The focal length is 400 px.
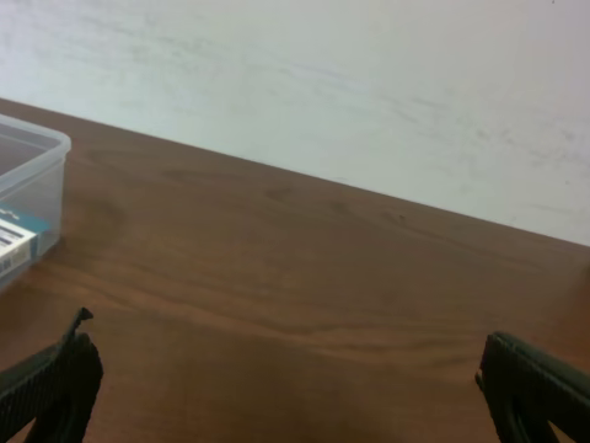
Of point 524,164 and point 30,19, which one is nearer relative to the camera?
point 30,19

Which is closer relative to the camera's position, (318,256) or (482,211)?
(318,256)

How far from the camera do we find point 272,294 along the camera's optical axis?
36.9 cm

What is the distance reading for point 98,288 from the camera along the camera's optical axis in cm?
32.1

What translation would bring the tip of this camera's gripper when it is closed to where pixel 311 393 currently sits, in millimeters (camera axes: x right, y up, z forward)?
(14, -90, 196)

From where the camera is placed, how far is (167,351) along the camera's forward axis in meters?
0.288

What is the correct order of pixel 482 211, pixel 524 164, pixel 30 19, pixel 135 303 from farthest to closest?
pixel 482 211 → pixel 524 164 → pixel 30 19 → pixel 135 303

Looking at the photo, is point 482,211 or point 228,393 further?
point 482,211

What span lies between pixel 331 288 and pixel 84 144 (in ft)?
1.234

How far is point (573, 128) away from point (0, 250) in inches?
26.95

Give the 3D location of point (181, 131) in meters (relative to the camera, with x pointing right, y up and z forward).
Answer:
(-0.168, 0.133, 0.583)

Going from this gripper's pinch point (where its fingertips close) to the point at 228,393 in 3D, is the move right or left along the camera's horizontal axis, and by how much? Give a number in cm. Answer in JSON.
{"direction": "left", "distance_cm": 4.4}

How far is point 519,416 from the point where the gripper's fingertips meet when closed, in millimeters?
51

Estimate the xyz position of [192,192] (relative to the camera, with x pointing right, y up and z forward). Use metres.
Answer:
(-0.126, 0.035, 0.485)

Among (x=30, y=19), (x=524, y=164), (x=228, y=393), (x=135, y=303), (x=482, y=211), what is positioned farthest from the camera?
(x=482, y=211)

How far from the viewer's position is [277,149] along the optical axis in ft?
1.945

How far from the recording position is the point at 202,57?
531 millimetres

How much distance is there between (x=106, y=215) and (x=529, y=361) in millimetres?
405

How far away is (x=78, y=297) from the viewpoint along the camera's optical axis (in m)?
0.308

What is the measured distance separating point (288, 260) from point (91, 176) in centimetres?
25.2

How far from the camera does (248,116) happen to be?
569 millimetres

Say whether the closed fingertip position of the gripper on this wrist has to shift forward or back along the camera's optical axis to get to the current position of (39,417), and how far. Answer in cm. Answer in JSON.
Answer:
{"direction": "back", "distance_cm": 1.7}

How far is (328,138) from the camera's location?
58.1 centimetres

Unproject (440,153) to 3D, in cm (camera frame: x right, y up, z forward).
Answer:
(21.2, 10.0, 58.5)

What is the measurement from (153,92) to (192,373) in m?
0.423

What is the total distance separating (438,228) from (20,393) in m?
0.564

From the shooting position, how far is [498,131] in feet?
1.857
